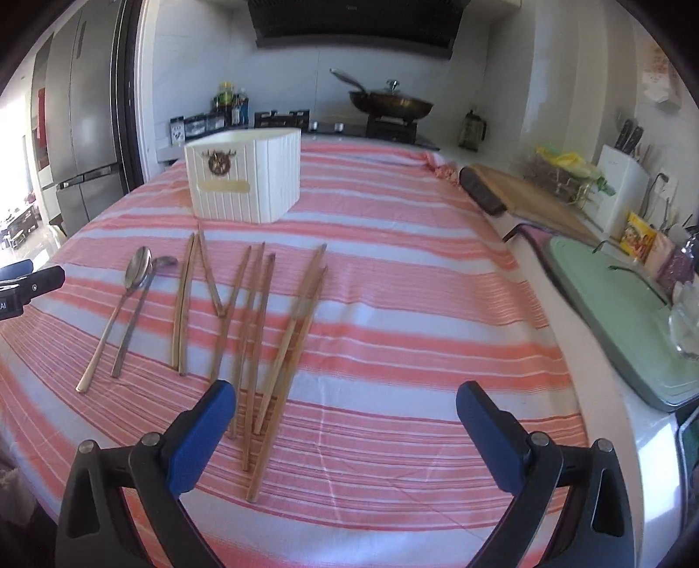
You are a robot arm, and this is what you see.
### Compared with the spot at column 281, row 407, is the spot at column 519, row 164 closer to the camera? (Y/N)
N

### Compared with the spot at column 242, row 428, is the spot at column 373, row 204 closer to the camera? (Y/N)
N

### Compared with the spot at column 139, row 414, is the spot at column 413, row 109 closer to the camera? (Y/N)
N

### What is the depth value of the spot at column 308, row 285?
~27.2 cm

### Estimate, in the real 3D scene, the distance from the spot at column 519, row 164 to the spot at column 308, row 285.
~86.8 cm

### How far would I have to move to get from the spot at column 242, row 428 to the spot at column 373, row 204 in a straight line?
~39.2 cm

